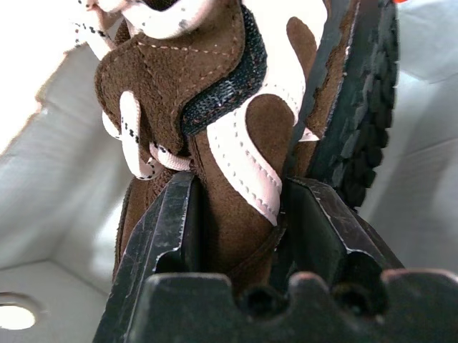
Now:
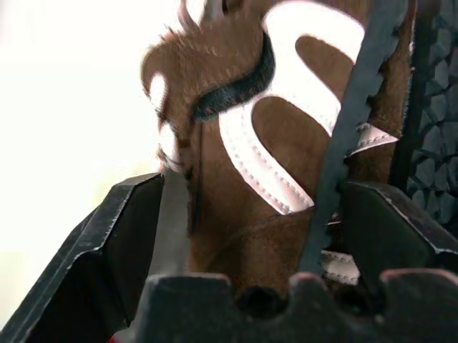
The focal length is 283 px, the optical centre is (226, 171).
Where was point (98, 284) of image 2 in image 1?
on the gripper
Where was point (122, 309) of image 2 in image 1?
on the gripper
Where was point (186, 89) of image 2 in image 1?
moved
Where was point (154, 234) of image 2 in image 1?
on the gripper
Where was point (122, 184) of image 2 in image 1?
on the gripper
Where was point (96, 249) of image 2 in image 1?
on the gripper
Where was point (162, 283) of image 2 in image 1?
on the gripper
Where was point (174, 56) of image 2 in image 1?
moved
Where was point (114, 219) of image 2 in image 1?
on the gripper
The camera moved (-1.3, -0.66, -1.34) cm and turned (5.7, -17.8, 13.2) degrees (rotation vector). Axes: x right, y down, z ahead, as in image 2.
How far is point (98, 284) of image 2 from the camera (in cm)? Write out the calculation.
In image 1: it moves with the camera, so can't triangulate
Depth ≈ 5.9 cm
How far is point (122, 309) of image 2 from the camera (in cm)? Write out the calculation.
In image 1: it moves with the camera, so can't triangulate
Depth ≈ 6.5 cm
